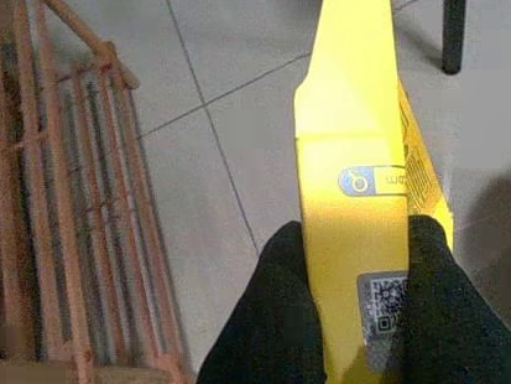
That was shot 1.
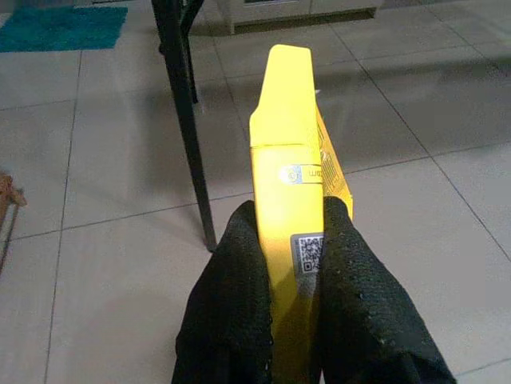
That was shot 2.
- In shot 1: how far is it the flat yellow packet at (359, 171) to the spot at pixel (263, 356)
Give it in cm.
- approximately 3.4 cm
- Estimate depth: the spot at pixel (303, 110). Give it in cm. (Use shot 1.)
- approximately 8.6 cm
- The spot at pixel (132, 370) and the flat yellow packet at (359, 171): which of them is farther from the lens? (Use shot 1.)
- the spot at pixel (132, 370)
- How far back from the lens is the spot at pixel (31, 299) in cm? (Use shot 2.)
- approximately 77.7 cm
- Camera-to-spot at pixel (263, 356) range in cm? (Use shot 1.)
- approximately 6.2 cm
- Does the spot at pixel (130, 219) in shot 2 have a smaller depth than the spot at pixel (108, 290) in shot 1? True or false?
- false
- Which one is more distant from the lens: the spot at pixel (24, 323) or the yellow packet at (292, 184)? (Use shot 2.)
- the spot at pixel (24, 323)
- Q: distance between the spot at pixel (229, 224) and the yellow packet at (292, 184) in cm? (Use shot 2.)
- approximately 2.0 cm
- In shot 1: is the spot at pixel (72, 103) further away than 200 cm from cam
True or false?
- false
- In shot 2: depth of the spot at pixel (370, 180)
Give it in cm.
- approximately 98.7 cm
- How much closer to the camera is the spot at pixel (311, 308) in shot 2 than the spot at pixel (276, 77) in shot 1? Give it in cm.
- 79.6 cm
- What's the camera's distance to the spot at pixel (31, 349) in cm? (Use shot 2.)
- approximately 71.8 cm
